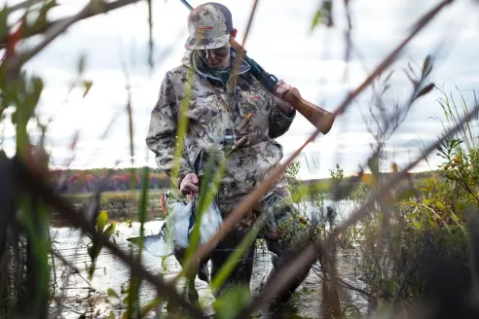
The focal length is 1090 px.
Depth to the camouflage pants, please. (Unit: centimetres)
Answer: 460 centimeters
The camouflage jacket: more than 600 centimeters from the lens or not?
Answer: No
What is the distance between the camera and the point at <246, 85> in centimetres?
Answer: 457 centimeters
Checking: how far is the point at <431, 194> from my camera right now in centimetres?
Answer: 477 centimeters
